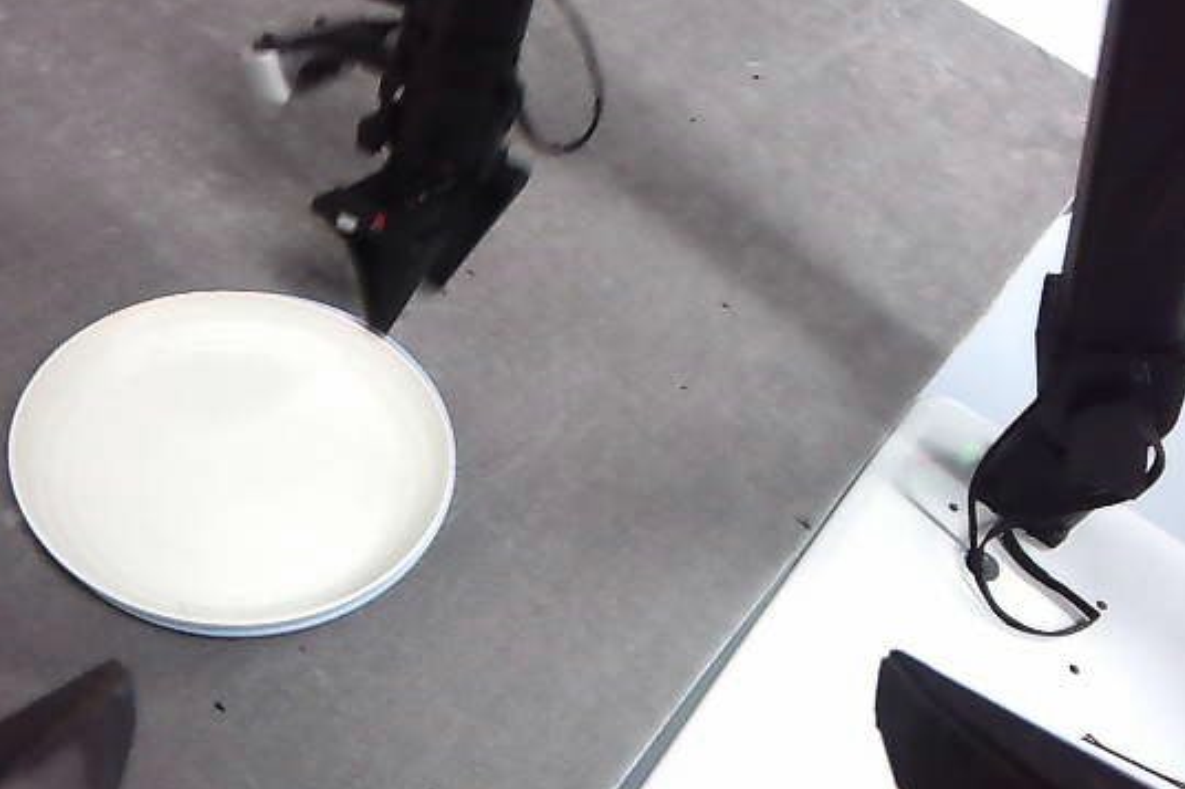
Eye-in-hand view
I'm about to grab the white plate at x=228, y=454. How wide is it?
0.21 metres
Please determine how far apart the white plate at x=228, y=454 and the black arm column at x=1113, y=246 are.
0.44 metres
